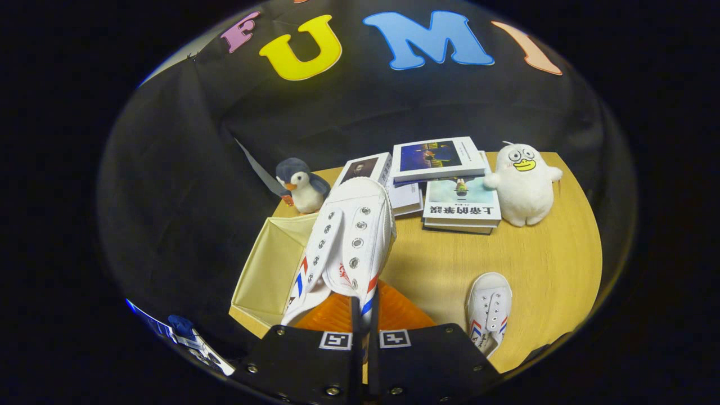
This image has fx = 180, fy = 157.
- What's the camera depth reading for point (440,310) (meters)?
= 0.288
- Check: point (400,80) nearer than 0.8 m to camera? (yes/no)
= Yes.
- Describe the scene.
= A gripper holds a white sneaker above a wooden table, with another sneaker resting on the table. Books, two plush toys and an open cream box are also there. Colorful letters hang on a black backdrop behind.
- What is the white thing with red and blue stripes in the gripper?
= It is a white sneaker.
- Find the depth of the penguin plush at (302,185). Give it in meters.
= 0.503
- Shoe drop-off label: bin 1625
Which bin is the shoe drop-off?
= Bin 1625
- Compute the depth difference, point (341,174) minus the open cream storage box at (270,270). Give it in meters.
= 0.204
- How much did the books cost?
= Can't tell from the photo.
